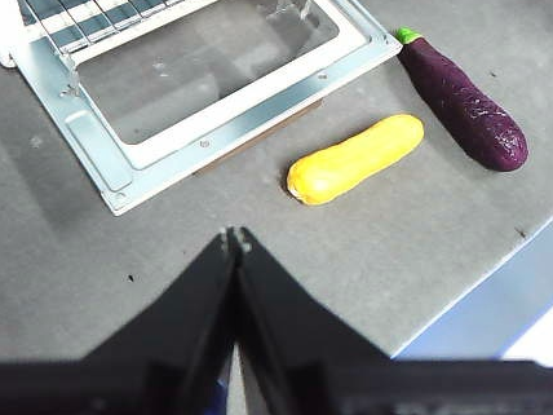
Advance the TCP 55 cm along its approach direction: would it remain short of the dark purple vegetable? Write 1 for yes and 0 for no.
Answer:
0
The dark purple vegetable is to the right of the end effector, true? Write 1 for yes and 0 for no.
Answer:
1
